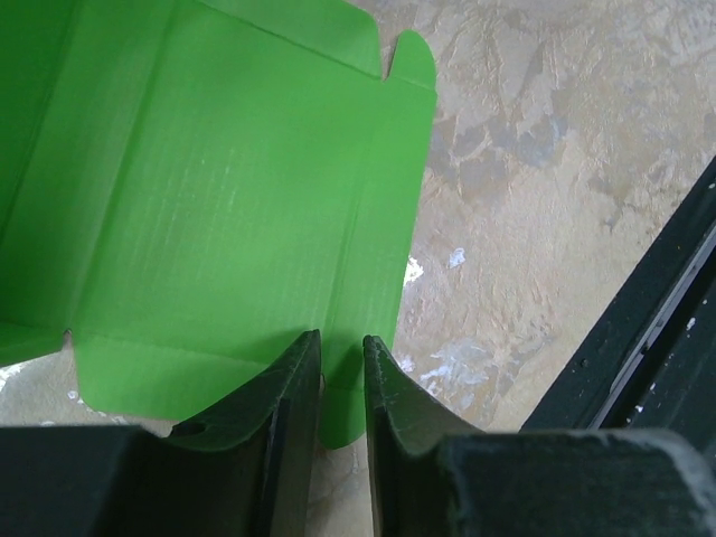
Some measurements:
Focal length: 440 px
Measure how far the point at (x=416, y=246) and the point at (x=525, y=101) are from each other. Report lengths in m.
About 0.092 meters.

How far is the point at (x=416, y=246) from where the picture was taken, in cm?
About 17.3 centimeters.

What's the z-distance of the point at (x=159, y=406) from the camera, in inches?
About 5.3 inches.

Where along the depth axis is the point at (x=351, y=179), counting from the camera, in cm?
About 16.3 centimeters.

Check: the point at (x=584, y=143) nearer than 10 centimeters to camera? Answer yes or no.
No.

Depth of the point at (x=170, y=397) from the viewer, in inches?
About 5.4 inches.

